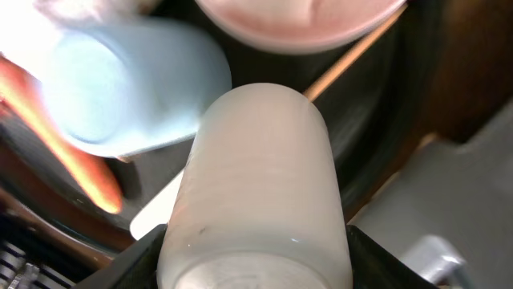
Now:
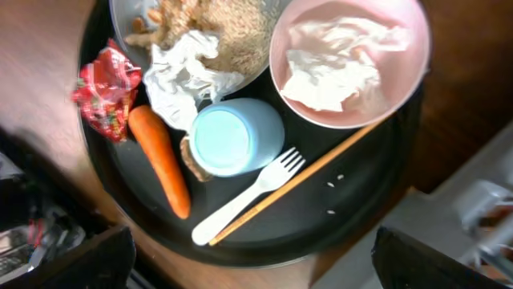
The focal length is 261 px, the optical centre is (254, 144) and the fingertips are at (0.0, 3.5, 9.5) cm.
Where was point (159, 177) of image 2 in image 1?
[64, 162]
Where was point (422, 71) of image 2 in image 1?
out of view
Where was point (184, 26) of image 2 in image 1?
out of view
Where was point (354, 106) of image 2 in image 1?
[332, 10]
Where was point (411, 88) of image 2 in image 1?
out of view
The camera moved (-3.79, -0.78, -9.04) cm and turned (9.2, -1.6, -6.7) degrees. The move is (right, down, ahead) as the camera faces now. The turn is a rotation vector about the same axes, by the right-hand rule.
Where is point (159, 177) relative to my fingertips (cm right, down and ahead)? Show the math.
Same point in image 1: (64, 162)
Lens distortion: small
Without the rotation = (64, 162) rotated by (-9.2, 1.6, 6.7) degrees = (69, 182)
Parallax in x = 69 - 159 = -90 px
Pixels from centre = 69 - 254 = -185 px
Depth = (focal length × move right - pixels from centre × move ahead) / parallax = (261 × (-3.79) - (-185) × (-9.04)) / (-90) = (-989.19 - 1672.4) / (-90) = -2661.59 / (-90) = 29.6 cm
Right of the camera = (x - centre x) × depth / focal length = (159 - 254) × 29.6 / 261 = -10.8 cm
Down from the camera = (y - centre y) × depth / focal length = (177 - 144) × 29.6 / 261 = 3.7 cm
Offset = (right, down, depth) - fingertips = (-10.8, 3.7, 29.6) - (0.0, 3.5, 9.5) = (-10.8, 0.2, 20.1) cm
If I closed now, would that point be between the fingertips? no
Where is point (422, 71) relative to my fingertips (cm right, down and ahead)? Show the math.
Same point in image 1: out of view, so can't triangulate
Depth ≈ 19.7 cm
Right of the camera ≈ 12.9 cm
Down from the camera ≈ -5.5 cm
Offset = (right, down, depth) - fingertips = (12.9, -5.5, 19.7) - (0.0, 3.5, 9.5) = (12.9, -9.0, 10.2) cm
If I closed now, would that point be between the fingertips? no
